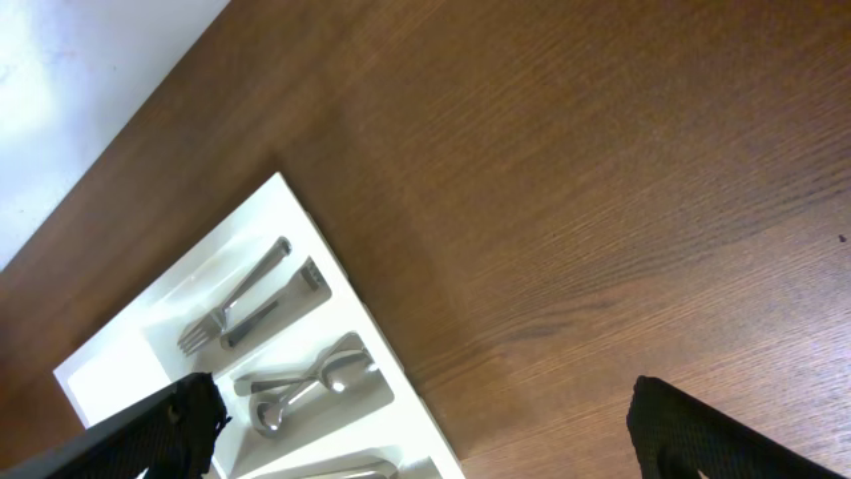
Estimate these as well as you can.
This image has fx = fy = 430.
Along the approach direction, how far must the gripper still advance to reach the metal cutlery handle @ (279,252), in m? 0.311 m
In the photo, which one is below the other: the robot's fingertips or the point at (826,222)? The robot's fingertips
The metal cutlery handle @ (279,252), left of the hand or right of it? Left
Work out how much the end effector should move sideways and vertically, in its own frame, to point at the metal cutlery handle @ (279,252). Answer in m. Left 0.143 m, down 0.120 m
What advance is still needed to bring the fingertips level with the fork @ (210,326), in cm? 31.7 cm
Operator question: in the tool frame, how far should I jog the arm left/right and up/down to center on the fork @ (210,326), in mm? Left 235 mm, down 214 mm
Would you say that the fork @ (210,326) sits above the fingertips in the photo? Yes
